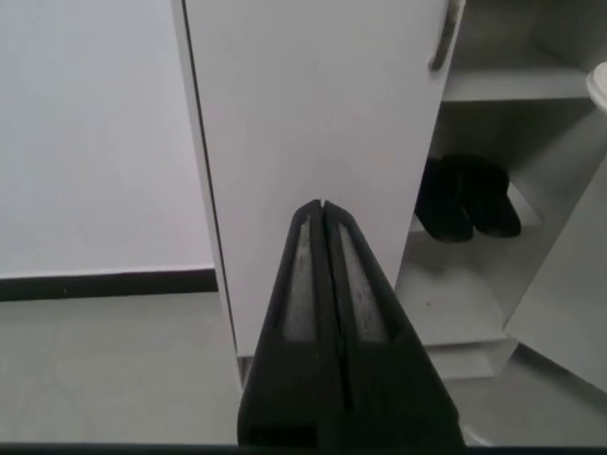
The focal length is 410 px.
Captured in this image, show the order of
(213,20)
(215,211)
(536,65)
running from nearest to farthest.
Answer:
(213,20) < (215,211) < (536,65)

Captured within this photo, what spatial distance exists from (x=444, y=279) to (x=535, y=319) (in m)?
0.182

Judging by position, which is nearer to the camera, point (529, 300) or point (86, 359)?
point (529, 300)

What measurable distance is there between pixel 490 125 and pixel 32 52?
75.6cm

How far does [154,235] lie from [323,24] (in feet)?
1.982

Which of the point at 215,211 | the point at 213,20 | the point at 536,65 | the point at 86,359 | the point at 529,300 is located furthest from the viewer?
the point at 86,359

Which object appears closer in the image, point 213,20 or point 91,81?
point 213,20

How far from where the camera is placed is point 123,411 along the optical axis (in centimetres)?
75.3

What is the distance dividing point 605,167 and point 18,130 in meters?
0.854

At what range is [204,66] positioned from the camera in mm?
366

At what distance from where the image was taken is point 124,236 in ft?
2.722

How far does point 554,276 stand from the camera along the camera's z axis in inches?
24.32

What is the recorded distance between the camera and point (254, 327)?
0.628 metres

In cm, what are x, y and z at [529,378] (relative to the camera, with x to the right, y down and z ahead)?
(45.7, 30.7, 85.2)

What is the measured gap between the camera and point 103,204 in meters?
0.776

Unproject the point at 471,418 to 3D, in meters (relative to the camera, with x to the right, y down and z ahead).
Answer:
(0.312, 0.358, 0.781)

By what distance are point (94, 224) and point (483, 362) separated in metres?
0.824

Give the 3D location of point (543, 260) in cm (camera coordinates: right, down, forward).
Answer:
(36.4, 5.1, 64.3)

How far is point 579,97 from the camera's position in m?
0.556

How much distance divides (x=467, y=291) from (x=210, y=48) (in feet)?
2.179

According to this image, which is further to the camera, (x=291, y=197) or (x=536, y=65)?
(x=536, y=65)

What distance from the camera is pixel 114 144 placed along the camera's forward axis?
701 mm

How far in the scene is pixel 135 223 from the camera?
0.812 metres
